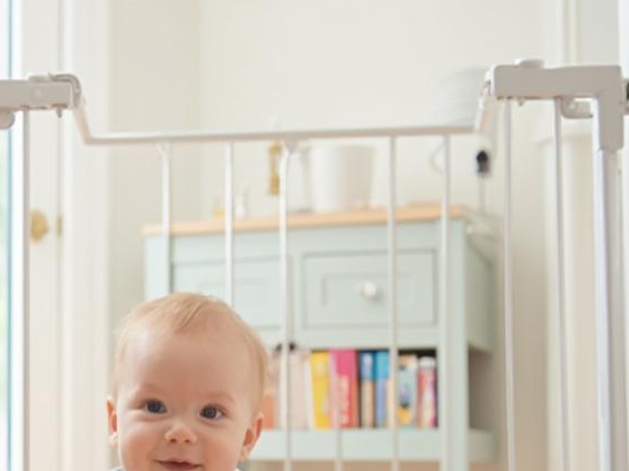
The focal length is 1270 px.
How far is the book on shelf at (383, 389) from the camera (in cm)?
276.4
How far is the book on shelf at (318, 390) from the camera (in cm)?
280.9
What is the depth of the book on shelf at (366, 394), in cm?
277.7
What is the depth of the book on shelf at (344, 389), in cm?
278.1
